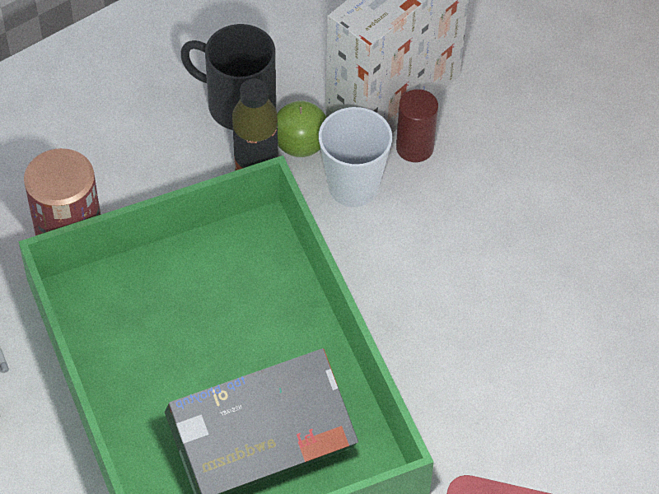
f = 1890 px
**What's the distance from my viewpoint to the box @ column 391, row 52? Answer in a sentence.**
The box @ column 391, row 52 has a depth from the camera of 2.03 m.

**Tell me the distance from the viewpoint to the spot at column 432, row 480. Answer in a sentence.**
Seen from the camera, the spot at column 432, row 480 lies at a depth of 1.93 m.

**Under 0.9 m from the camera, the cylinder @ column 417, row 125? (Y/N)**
N

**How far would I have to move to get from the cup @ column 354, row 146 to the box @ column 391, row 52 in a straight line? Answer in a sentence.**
The 3D distance between the cup @ column 354, row 146 and the box @ column 391, row 52 comes to 0.13 m.

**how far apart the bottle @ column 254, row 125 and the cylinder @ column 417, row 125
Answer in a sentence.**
The bottle @ column 254, row 125 and the cylinder @ column 417, row 125 sit about 0.19 m from each other.

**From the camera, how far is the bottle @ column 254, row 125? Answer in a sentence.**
As far as I can tell, the bottle @ column 254, row 125 is 2.03 m from the camera.

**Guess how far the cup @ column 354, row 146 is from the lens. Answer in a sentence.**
Relative to the camera, the cup @ column 354, row 146 sits at a depth of 2.11 m.

